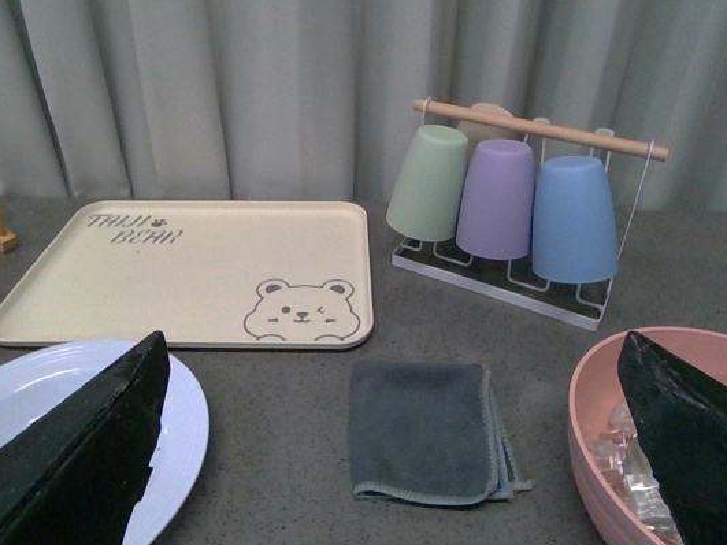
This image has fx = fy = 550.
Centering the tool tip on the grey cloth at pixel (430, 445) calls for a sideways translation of 0.062 meters to the right.
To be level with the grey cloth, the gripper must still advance 0.202 meters.
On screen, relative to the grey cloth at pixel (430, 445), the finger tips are higher.
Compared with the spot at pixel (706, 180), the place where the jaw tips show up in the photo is lower.
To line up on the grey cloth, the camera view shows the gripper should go down.
